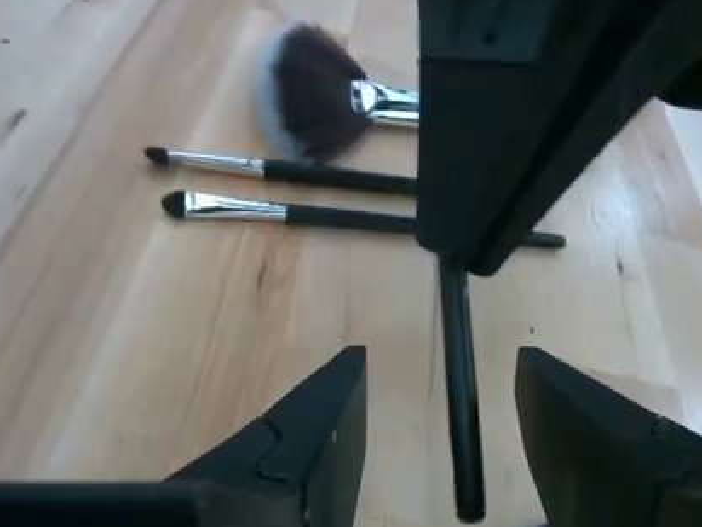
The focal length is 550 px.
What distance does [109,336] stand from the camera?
0.15 meters

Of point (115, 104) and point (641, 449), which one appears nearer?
point (641, 449)

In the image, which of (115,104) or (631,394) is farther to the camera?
(115,104)

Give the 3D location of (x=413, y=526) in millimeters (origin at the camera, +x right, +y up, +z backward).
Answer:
(16, -66, -137)

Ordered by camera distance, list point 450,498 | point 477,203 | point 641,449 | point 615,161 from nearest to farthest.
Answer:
point 641,449 < point 477,203 < point 450,498 < point 615,161

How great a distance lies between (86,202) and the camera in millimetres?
171

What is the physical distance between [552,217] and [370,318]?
97 mm

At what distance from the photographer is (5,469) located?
125 mm

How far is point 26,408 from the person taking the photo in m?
0.13

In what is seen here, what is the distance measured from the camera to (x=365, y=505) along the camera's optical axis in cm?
13.7

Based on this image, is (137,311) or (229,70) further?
(229,70)

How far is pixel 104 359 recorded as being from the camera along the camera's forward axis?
0.14 meters

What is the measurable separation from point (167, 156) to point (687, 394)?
0.20 metres

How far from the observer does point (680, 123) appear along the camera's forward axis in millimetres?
295

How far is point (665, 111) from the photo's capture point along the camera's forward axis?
298 millimetres

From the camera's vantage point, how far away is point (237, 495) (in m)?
0.04

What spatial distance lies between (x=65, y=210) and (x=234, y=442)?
12.7 centimetres

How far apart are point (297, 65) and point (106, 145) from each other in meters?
0.07

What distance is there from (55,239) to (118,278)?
22mm

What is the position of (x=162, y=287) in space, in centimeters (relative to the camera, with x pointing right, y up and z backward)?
(-5.3, -0.7, -16.1)

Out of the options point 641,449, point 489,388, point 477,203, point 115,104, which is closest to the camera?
point 641,449

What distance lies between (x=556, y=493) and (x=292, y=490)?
49mm

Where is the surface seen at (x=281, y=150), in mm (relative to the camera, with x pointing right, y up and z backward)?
(-24, 40, -203)
